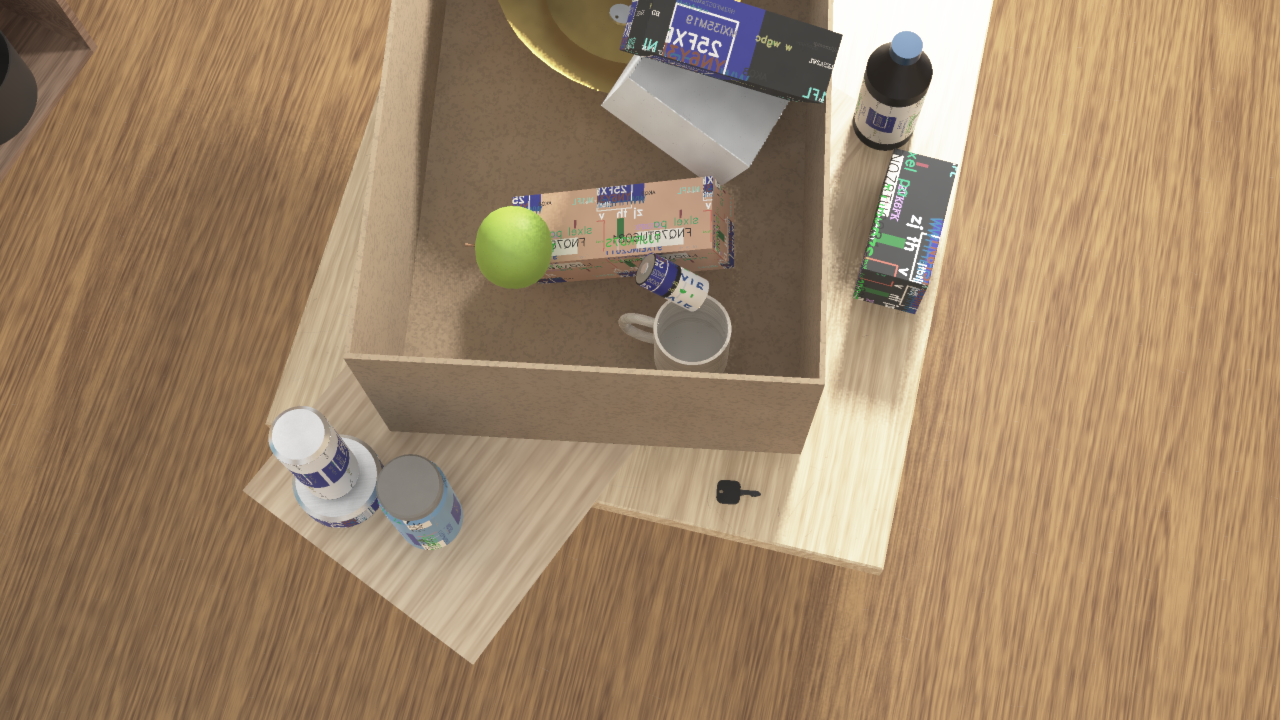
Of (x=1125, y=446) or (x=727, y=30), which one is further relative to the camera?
(x=1125, y=446)

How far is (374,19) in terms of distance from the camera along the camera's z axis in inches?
100.22

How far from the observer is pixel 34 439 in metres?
2.308

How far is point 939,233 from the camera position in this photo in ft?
4.581

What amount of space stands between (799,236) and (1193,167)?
1.237 m

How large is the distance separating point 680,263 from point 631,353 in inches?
4.41

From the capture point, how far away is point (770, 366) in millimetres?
1433

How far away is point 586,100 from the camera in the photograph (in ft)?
5.021

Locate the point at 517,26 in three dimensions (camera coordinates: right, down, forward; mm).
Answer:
(-118, -322, 1404)

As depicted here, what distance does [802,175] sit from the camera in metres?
1.499

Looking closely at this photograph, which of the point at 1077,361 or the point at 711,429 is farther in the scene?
the point at 1077,361

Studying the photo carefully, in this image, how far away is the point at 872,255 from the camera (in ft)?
4.560

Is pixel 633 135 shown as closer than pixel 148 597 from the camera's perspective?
Yes

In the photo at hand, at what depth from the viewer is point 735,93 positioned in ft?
4.398

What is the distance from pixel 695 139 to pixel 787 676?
108.1 cm

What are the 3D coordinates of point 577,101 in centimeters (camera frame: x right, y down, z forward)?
(-6.6, -27.2, 153.0)

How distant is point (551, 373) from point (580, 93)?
0.431 m

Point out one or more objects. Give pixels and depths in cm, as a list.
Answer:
- bottle (892, 92): 140.4 cm
- box (735, 45): 123.8 cm
